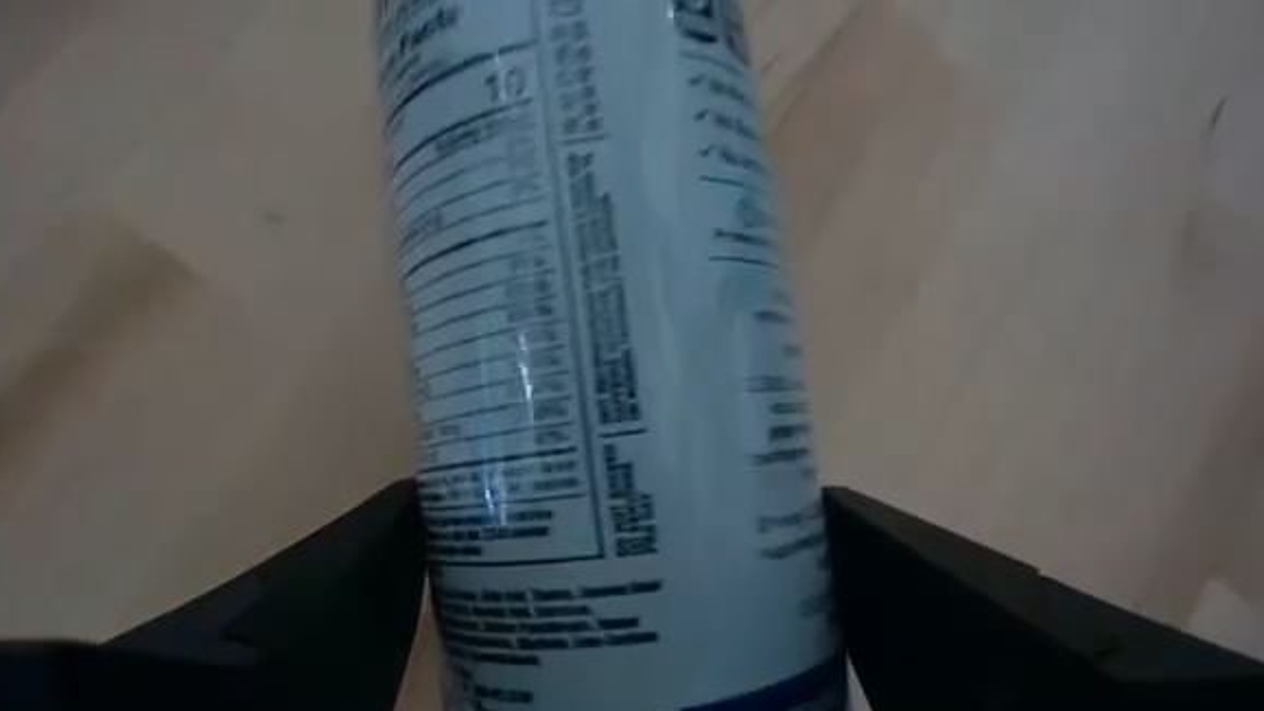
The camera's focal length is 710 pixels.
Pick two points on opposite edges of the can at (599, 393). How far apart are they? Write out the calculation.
Physical size ≈ 4.9 cm
Edge pixels: (419, 415), (802, 370)
Size in pixels = √((802 − 419)² + (415 − 370)²) = 386 px
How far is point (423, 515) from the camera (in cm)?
9.5
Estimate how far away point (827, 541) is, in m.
0.10
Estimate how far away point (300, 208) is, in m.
0.13
